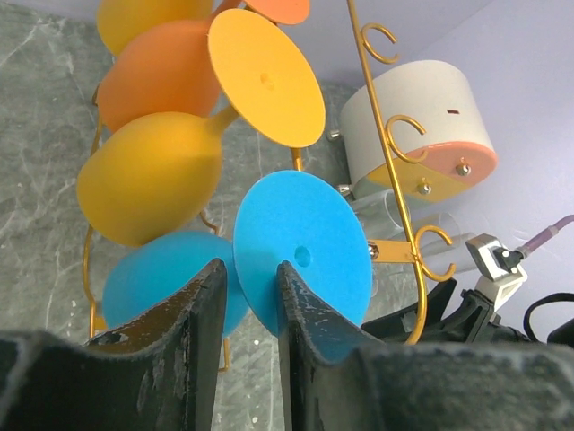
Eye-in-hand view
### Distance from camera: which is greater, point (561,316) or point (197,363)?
point (561,316)

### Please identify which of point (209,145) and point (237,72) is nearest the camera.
point (237,72)

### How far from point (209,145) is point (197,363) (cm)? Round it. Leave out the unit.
16

